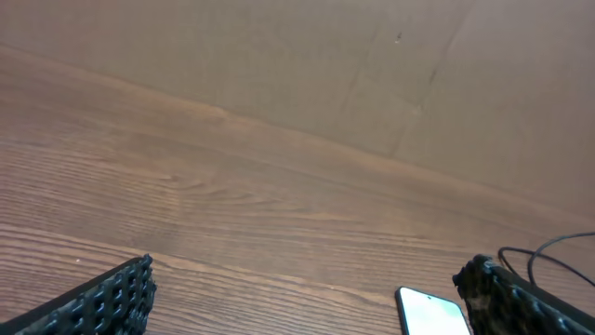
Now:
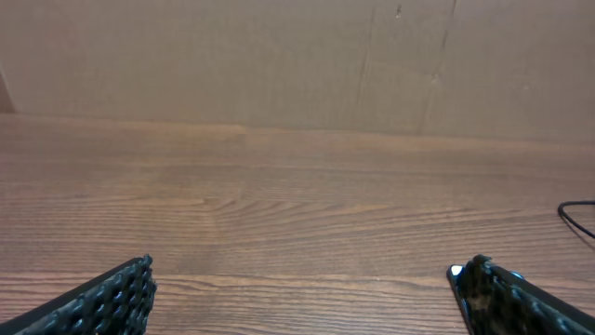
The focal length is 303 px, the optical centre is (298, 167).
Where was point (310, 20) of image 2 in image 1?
[314, 24]
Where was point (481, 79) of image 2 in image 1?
[456, 120]
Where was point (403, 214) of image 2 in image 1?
[365, 230]
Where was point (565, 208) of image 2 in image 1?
[504, 252]
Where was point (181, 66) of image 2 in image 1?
[174, 34]
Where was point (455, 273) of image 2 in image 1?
[403, 294]
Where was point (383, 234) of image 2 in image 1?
[343, 245]
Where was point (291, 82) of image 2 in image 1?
[282, 78]
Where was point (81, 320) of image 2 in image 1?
on the gripper
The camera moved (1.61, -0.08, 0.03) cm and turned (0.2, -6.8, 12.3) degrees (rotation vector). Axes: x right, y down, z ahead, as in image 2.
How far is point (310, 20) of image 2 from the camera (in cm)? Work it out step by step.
Match in image 1: (314, 24)
Lens distortion: small
With the camera's turn undone = (314, 24) rotated by (-0.2, 6.8, -12.3) degrees = (319, 20)
Parallax in x = 319 - 310 = 9 px, too small to triangulate
Depth ≈ 53.2 cm
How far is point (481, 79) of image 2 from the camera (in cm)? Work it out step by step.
Match in image 1: (456, 120)
Lens distortion: small
With the camera's turn undone = (456, 120) rotated by (-0.2, 6.8, -12.3) degrees = (490, 79)
Parallax in x = 490 - 481 = 9 px, too small to triangulate
Depth ≈ 59.5 cm
